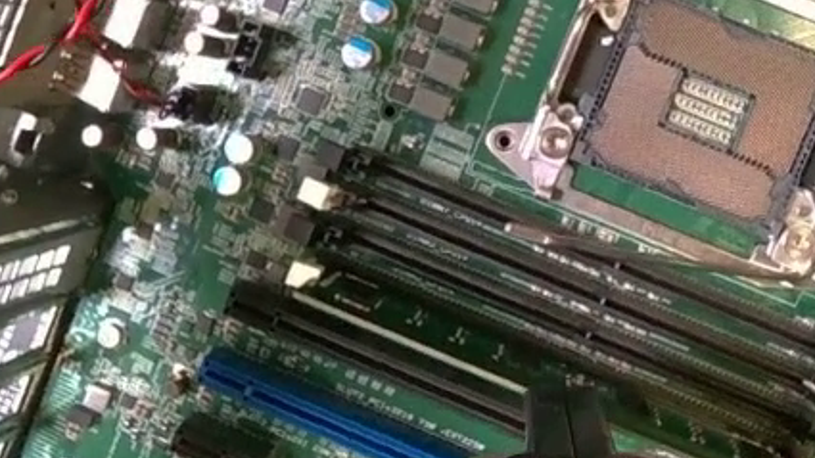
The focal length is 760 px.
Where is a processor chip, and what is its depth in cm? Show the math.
Position in the image: (706, 114)
Edge pixels: (606, 70), (810, 150)
Size in pixels = sqrt((810 - 606)^2 + (150 - 70)^2) = 219 px
True size ≈ 5.8 cm
Depth = focal length * true size / size in pixels = 760 * 5.8 / 219 = 20.1 cm
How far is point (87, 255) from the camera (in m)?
0.210
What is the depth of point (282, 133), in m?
0.210
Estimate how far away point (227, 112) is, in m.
0.211
